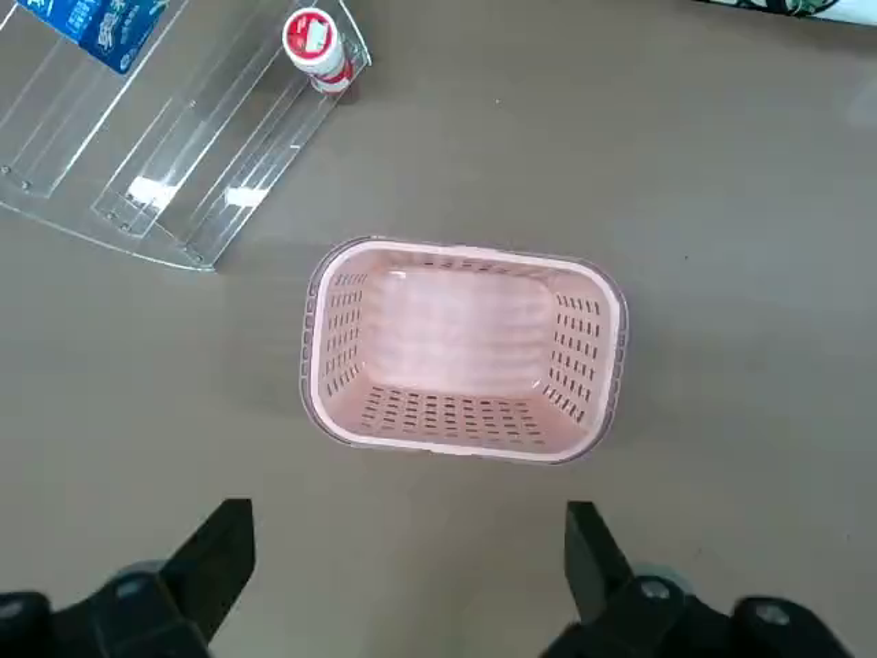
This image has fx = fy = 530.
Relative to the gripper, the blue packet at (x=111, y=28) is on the left.
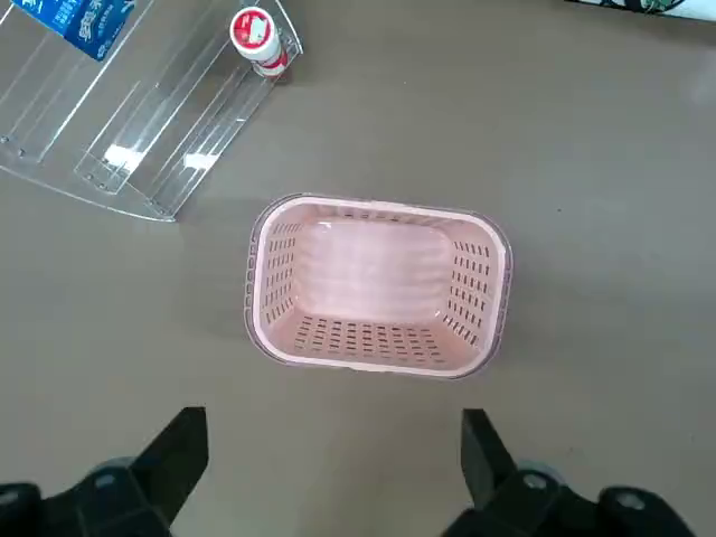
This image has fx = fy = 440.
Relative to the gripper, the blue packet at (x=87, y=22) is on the left.
